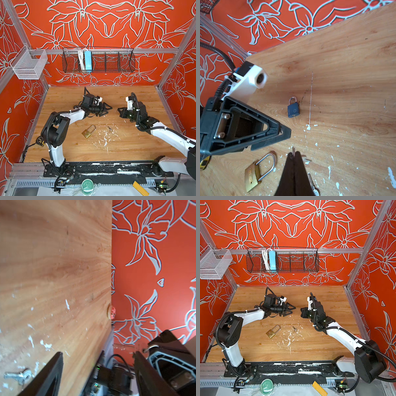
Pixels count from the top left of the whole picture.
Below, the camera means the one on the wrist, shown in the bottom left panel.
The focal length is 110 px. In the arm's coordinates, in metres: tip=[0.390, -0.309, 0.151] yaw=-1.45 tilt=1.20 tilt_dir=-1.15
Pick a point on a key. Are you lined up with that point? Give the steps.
Key: pixel (19, 375)
Where the gripper would land, going straight down: (0, 328)
Error right in the image ≈ 0.014 m
Error up in the image ≈ -0.081 m
Image right, in the arm's axes = (cos(yaw), sin(yaw)) = (cos(-1.45), sin(-1.45)) = (0.121, -0.993)
Image up, in the arm's axes = (-sin(yaw), cos(yaw)) = (0.993, 0.121)
Move = error right · image right + error up · image up = 0.014 · (0.121, -0.993) + (-0.081) · (0.993, 0.121) = (-0.079, -0.024) m
Goal = tip + move = (0.390, -0.309) + (-0.079, -0.024) = (0.311, -0.333) m
Distance to move = √((-0.079)² + (-0.024)²) = 0.083 m
Lined up (within 0.02 m)? 0.083 ≥ 0.02, so no
